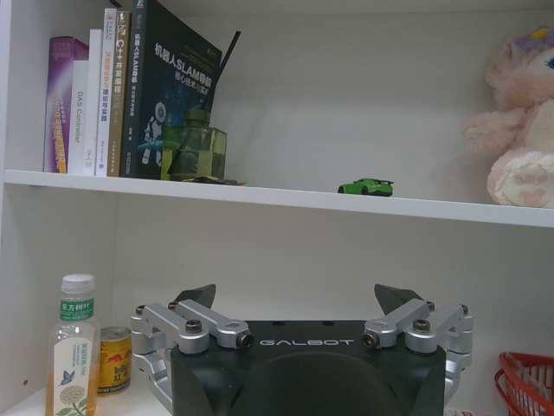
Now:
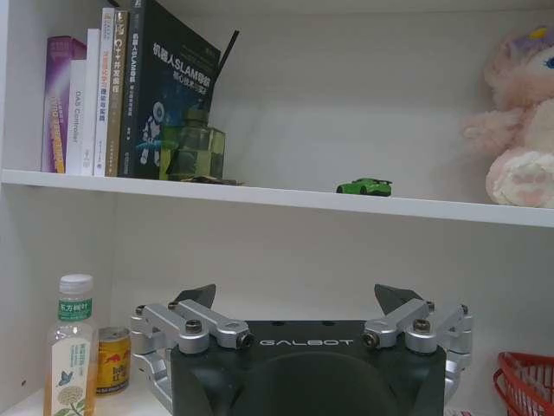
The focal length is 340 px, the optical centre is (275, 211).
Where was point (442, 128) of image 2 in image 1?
[443, 129]
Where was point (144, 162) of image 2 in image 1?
[145, 162]
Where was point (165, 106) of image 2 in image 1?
[167, 106]
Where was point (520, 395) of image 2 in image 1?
[522, 395]
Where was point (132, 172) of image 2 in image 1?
[133, 172]
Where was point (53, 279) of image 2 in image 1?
[54, 279]
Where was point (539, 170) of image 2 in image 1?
[540, 170]
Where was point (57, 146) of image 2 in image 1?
[59, 146]
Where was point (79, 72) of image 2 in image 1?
[81, 72]
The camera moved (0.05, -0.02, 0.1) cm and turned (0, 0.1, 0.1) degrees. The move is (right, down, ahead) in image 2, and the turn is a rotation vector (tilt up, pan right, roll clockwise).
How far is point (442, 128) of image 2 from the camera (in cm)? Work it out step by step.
In image 1: (443, 129)
Lens distortion: small
Without the rotation = (443, 129) rotated by (0, -0.1, -0.1) degrees = (442, 129)
Parallax in y = 129 − 128 = 1 px, too small to triangulate
Depth by eye ≈ 56.1 cm
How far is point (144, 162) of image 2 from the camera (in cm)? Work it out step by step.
In image 1: (145, 162)
Lens distortion: small
Without the rotation = (145, 162) rotated by (0, -0.1, -0.1) degrees = (144, 162)
Parallax in x = 144 − 144 = 0 px, too small to triangulate
Depth by eye ≈ 49.4 cm
